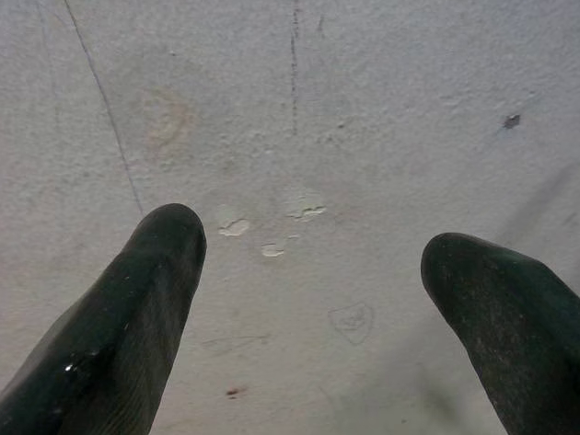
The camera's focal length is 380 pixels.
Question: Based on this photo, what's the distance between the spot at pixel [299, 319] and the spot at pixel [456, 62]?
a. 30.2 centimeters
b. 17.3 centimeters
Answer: b. 17.3 centimeters

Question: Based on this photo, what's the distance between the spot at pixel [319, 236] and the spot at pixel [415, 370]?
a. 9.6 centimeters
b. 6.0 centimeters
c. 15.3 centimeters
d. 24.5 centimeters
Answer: c. 15.3 centimeters

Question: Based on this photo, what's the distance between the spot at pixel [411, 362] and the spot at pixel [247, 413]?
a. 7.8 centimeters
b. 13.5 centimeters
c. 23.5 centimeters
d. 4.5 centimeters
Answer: b. 13.5 centimeters

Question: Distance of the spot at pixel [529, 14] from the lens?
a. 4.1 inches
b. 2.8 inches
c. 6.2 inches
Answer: c. 6.2 inches

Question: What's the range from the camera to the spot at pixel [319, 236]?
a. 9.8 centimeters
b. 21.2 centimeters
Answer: b. 21.2 centimeters

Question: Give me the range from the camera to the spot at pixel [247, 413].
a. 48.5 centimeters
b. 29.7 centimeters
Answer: b. 29.7 centimeters

